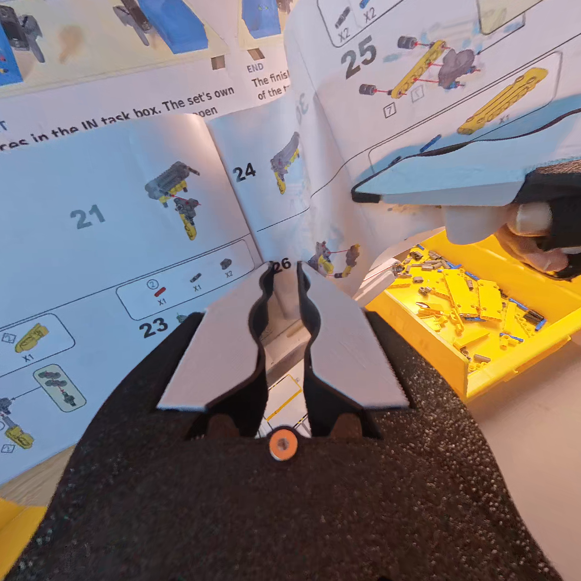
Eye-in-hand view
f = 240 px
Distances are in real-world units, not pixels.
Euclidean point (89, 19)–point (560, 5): 18.3 cm
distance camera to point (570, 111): 9.2 cm
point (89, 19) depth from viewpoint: 10.5 cm
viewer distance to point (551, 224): 10.7 cm
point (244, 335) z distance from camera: 8.5 cm
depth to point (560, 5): 8.5 cm
